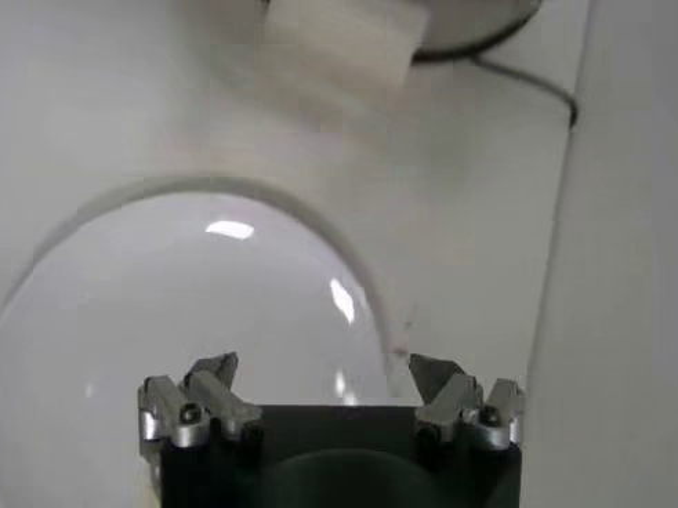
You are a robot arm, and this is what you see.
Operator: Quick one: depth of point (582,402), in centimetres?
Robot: I'd say 44.1 centimetres.
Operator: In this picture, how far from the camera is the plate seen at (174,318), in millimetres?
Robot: Somewhere near 360 millimetres.
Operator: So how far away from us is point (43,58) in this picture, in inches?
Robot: It's 13.7 inches away.
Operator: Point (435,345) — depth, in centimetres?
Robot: It's about 44.0 centimetres away.
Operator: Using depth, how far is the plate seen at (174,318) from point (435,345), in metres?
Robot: Estimated: 0.243 metres.
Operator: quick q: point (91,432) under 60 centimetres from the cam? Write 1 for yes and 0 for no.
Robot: 1
